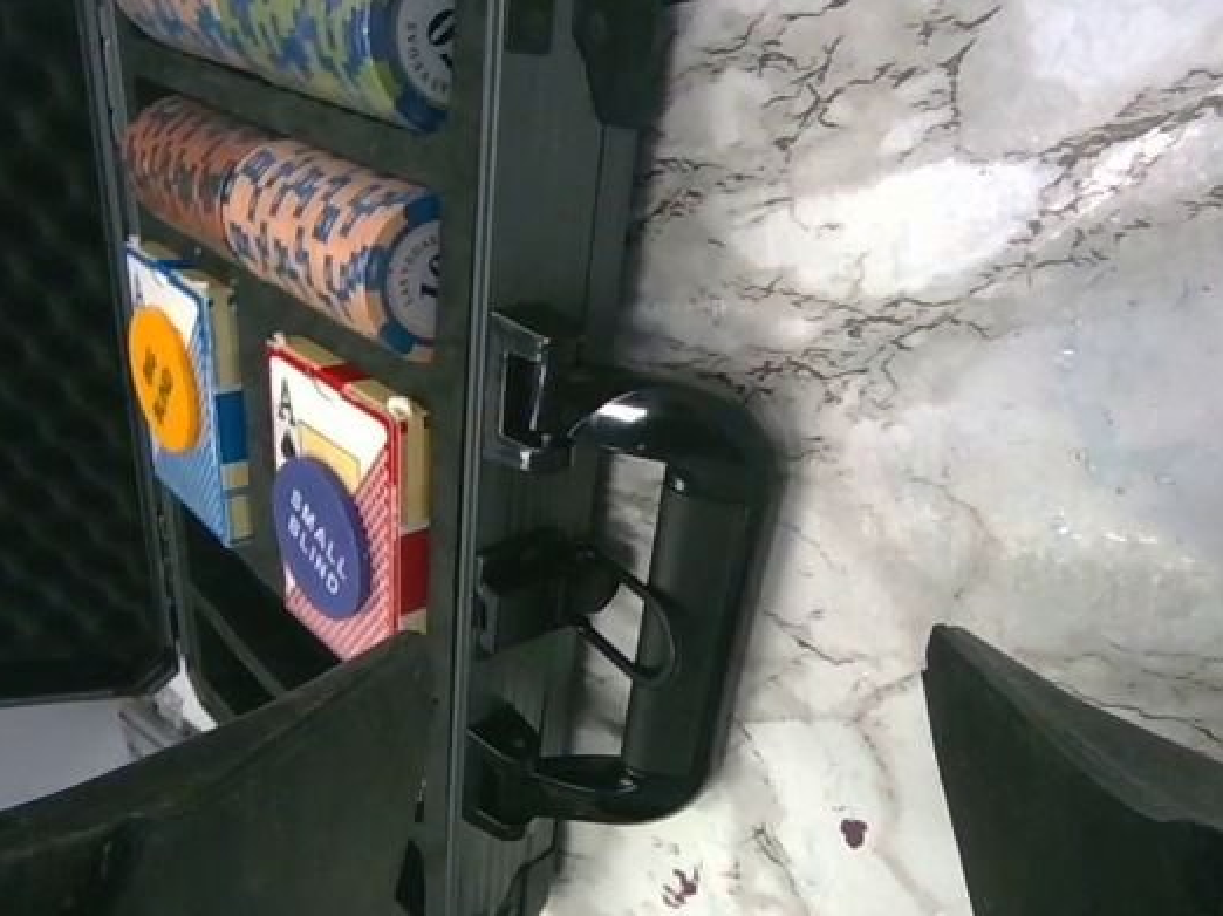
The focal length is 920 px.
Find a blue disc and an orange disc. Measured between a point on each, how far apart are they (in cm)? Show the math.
Blue disc: at (319, 528), depth ≈ 25.6 cm
Orange disc: at (158, 347), depth ≈ 30.5 cm
Difference across the image ≈ 9.7 cm
Depth difference = 30.5 − 25.6 = 4.9 cm
Distance = √(difference across the image² + depth difference²) = √(9.7² + 4.9²) = 10.9 cm
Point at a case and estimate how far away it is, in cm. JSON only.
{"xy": [94, 579], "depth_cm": 41.2}
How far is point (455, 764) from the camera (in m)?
0.268
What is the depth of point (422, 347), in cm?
21.8
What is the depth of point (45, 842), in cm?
6.7
